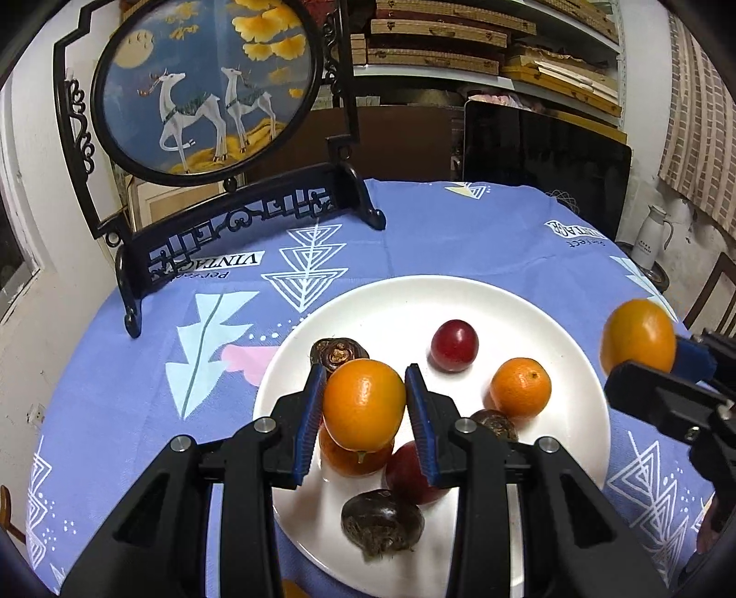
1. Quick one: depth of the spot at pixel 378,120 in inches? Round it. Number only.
36
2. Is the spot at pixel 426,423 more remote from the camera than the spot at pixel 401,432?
No
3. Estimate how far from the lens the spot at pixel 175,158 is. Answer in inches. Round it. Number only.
10
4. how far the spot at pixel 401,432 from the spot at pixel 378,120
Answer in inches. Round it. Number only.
42
